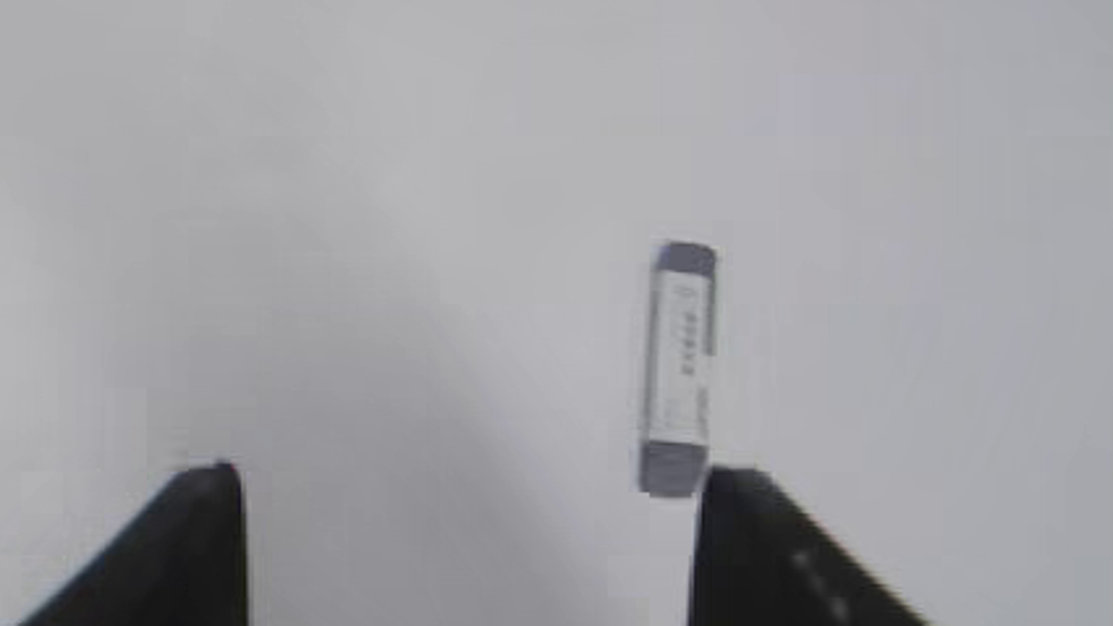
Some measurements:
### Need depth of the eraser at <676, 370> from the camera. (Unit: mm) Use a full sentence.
Along the camera's viewing axis, the eraser at <676, 370> is 317 millimeters out.

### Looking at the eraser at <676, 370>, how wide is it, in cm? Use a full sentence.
The span of the eraser at <676, 370> from edge to edge is 1.7 centimeters.

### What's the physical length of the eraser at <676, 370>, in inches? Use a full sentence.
Taking its longest dimension, the eraser at <676, 370> measures about 2.5 inches.

